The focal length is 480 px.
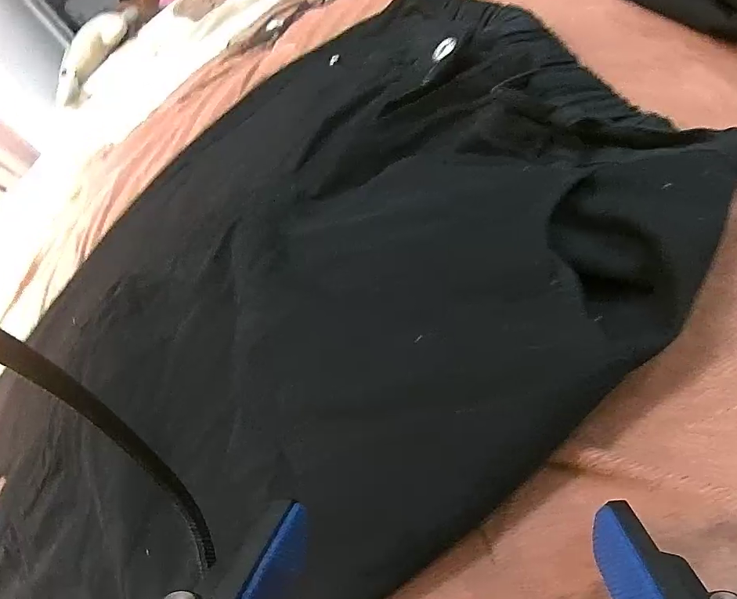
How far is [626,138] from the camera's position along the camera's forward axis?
0.608 feet

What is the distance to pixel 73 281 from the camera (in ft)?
1.487

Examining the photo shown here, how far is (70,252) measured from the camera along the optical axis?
0.555m

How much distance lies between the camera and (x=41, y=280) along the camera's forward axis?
22.94 inches

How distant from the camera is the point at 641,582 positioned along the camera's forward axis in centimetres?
6.5

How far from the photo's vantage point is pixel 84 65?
4.328 feet

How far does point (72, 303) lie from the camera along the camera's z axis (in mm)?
416

